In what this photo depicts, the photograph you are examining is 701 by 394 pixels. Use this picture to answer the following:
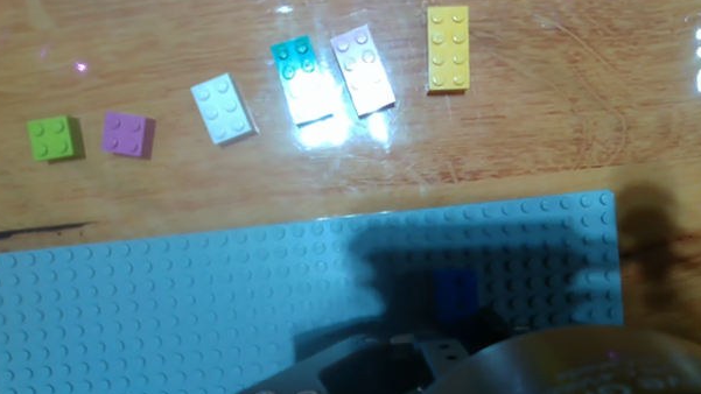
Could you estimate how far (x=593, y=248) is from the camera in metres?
0.218

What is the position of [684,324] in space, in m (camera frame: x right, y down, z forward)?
(0.142, 0.054, 0.221)

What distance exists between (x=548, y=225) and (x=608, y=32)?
0.275 ft

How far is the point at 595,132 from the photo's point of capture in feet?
0.718

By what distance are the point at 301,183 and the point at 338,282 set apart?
0.045 metres

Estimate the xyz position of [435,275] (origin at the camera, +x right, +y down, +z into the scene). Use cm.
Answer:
(3.5, 3.3, 21.6)

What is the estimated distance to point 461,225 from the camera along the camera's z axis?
0.219 m

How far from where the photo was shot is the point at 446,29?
21.0 cm

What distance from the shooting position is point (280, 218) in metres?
0.224

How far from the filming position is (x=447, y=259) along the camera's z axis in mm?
219

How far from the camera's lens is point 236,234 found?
0.220 m

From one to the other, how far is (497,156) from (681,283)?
9.5 centimetres

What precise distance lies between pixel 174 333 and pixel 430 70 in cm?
15.2

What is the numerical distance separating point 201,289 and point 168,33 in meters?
0.107

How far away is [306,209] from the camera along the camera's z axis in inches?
8.81

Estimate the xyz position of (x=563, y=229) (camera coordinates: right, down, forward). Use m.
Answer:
(0.089, 0.013, 0.218)

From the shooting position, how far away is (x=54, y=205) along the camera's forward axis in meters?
0.226

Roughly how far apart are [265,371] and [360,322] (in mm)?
45
